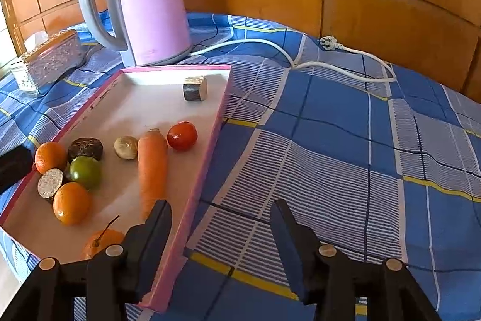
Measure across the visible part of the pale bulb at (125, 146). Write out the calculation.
Physical span ≈ 2.5 cm
Edge pixels: (125, 160), (126, 136)
Span in the image = sqrt((126 - 125)^2 + (160 - 136)^2) = 24 px
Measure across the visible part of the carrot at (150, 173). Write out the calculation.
Physical span ≈ 2.6 cm
Edge pixels: (138, 173), (167, 173)
Span in the image = 167 - 138 = 29 px
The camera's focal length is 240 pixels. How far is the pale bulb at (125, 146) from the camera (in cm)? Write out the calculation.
Depth = focal length * physical span / span in the image = 240 * 2.5 / 24 = 25.0 cm
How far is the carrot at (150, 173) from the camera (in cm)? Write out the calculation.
Depth = focal length * physical span / span in the image = 240 * 2.6 / 29 = 21.5 cm
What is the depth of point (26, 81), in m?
0.391
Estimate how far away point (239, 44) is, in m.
0.446
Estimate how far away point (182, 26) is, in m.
0.392
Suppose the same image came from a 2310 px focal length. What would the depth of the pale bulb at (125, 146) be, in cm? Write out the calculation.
Depth = focal length * physical span / span in the image = 2310 * 2.5 / 24 = 240.6 cm
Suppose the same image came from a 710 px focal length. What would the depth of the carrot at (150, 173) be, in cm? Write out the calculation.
Depth = focal length * physical span / span in the image = 710 * 2.6 / 29 = 63.7 cm
